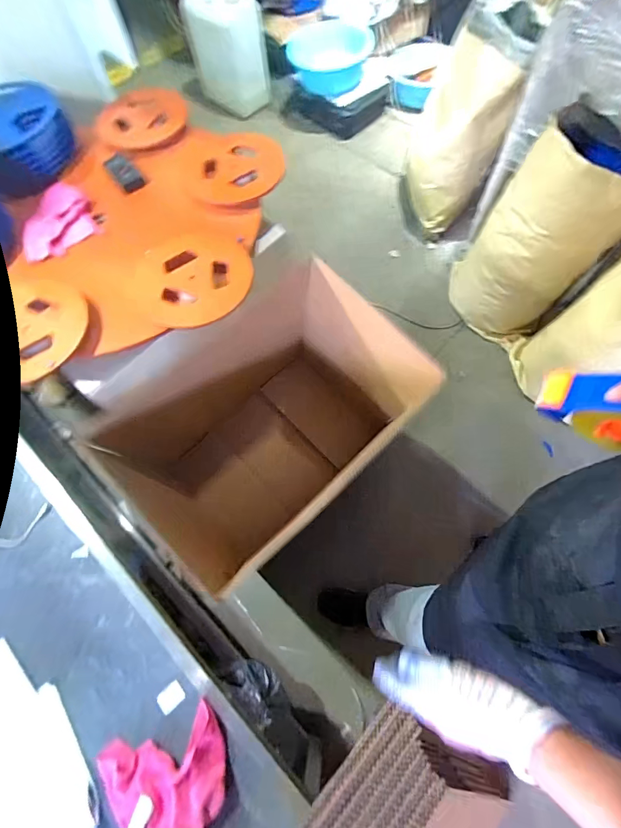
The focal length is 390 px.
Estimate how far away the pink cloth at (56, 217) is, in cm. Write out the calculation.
Edge pixels: (22, 248), (91, 203)
Real span ≈ 21.5 cm
Span in the image = √((91 - 22)² + (248 - 203)²) = 82 px
Distance = focal length × real span / span in the image = 390 × 21.5 / 82 = 102.3 cm
